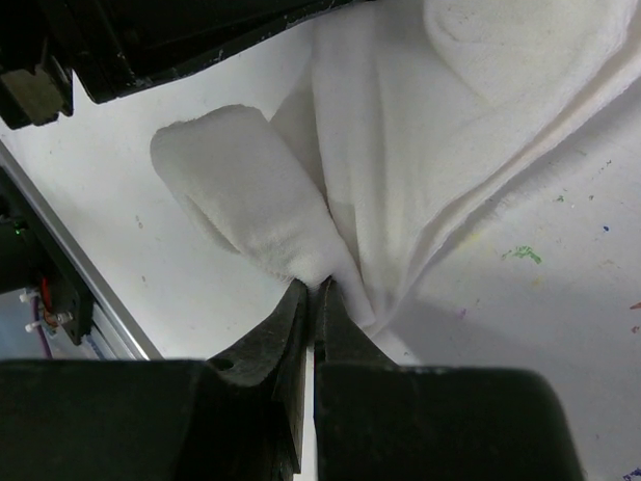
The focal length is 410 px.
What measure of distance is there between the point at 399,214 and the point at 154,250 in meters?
0.178

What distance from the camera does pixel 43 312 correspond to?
43.3 cm

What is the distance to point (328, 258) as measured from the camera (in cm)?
14.4

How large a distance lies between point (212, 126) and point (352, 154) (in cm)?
4.7

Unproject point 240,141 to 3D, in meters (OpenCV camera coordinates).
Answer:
(-0.026, -0.033, 0.135)

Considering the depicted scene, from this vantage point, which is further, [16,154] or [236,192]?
[16,154]

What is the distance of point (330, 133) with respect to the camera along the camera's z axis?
0.469 feet

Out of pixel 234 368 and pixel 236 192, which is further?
pixel 236 192

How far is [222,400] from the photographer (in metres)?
0.041

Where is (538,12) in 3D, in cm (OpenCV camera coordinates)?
(5.2, -5.4, 9.5)

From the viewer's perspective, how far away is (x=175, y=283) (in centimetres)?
25.1

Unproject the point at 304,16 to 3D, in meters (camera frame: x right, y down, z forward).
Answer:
(-0.004, -0.060, 0.108)

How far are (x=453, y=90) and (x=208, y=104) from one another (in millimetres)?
117

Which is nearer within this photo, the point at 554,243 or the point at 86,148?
the point at 554,243

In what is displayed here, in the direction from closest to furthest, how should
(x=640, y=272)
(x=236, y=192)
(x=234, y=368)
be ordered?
(x=234, y=368) → (x=640, y=272) → (x=236, y=192)

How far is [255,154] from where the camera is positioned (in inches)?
5.40

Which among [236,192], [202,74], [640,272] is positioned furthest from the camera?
[202,74]

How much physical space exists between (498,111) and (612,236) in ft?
0.143

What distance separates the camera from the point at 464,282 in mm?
131

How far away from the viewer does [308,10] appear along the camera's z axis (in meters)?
0.108

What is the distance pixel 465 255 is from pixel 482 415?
0.103 metres

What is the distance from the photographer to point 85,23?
78mm

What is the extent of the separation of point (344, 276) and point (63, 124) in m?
0.266
